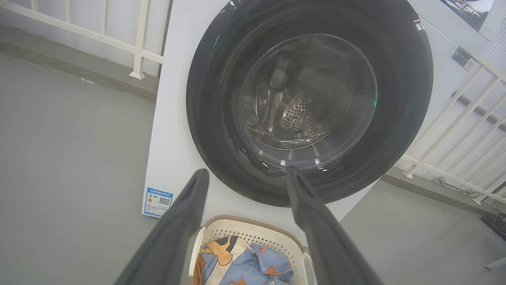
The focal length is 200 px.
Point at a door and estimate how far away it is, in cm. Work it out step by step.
Position in the image: (403, 79)
Edge pixels: (185, 103), (428, 103)
Span in the image = 428 - 185 = 243 px
Actual span ≈ 45.0 cm
Depth = focal length × actual span / span in the image = 200 × 45.0 / 243 = 37.0 cm
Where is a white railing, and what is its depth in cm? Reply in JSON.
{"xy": [138, 39], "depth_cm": 94.5}
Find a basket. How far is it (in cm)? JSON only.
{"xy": [253, 233], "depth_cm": 53.1}
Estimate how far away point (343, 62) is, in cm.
36.8
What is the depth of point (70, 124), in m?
0.73
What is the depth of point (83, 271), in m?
0.40
